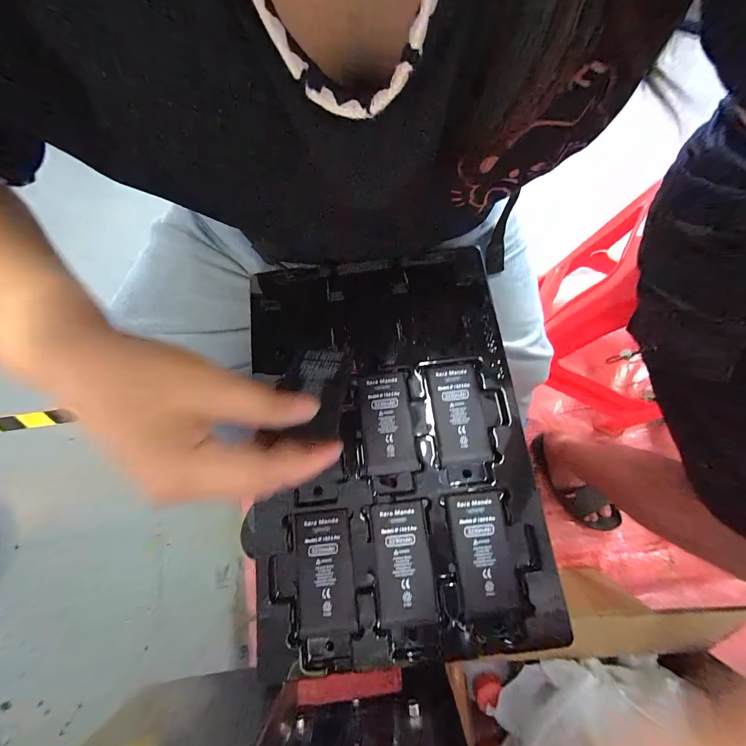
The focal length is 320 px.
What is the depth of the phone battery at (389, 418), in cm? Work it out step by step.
Edge pixels: (376, 375), (393, 474)
Real span ≈ 8.6 cm
Span in pixels = sqrt((393 - 376)^2 + (474 - 375)^2) = 100 px
Distance from the camera = focal length * real span / span in pixels = 320 * 8.6 / 100 = 27.5 cm
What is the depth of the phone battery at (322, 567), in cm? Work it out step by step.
Edge pixels: (319, 512), (328, 636)
Real span ≈ 9.6 cm
Span in pixels = sqrt((328 - 319)^2 + (636 - 512)^2) = 124 px
Distance from the camera = focal length * real span / span in pixels = 320 * 9.6 / 124 = 24.8 cm
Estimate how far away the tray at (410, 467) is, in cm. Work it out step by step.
Edge pixels: (356, 265), (407, 666)
Real span ≈ 34.2 cm
Span in pixels = sqrt((407 - 356)^2 + (666 - 265)^2) = 404 px
Distance from the camera = focal length * real span / span in pixels = 320 * 34.2 / 404 = 27.1 cm
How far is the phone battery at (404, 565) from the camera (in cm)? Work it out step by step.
Edge pixels: (397, 503), (409, 627)
Real span ≈ 9.5 cm
Span in pixels = sqrt((409 - 397)^2 + (627 - 503)^2) = 125 px
Distance from the camera = focal length * real span / span in pixels = 320 * 9.5 / 125 = 24.3 cm
